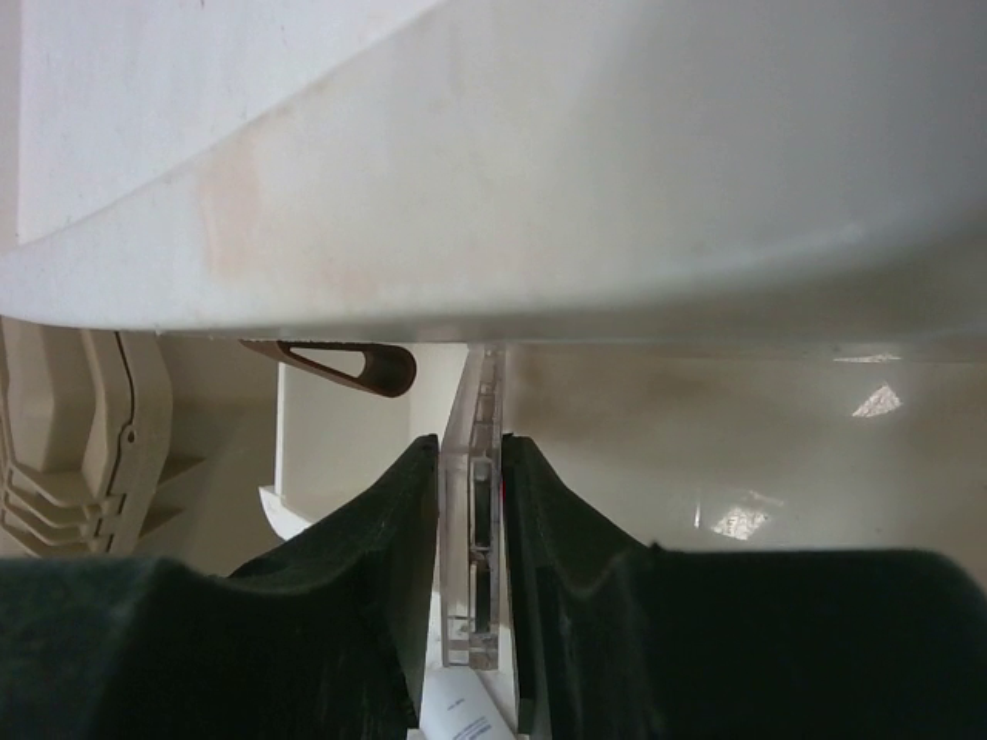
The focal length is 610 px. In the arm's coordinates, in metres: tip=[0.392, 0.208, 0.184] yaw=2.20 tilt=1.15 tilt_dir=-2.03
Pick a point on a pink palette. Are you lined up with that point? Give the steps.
Pink palette: pixel (471, 540)
Spot straight below the gripper: (652, 442)
Gap right in the image ≈ 0.013 m (measured parallel to the ground, though from here the point appears left of the landing spot)
Gap up in the image ≈ -0.018 m
Image right, in the arm's axes = (cos(yaw), sin(yaw)) = (cos(2.20), sin(2.20)) = (-0.589, 0.808)
Image up, in the arm's axes = (-sin(yaw), cos(yaw)) = (-0.808, -0.589)
Move = gap right × image right + gap up × image up = 0.013 × (-0.589, 0.808) + (-0.018) × (-0.808, -0.589) = (0.007, 0.021) m
Target = tip + move = (0.392, 0.208) + (0.007, 0.021) = (0.399, 0.229) m
Length of the move = √(0.007² + 0.021²) = 0.022 m
Lined up (within 0.02 m)? 0.022 ≥ 0.02, so no
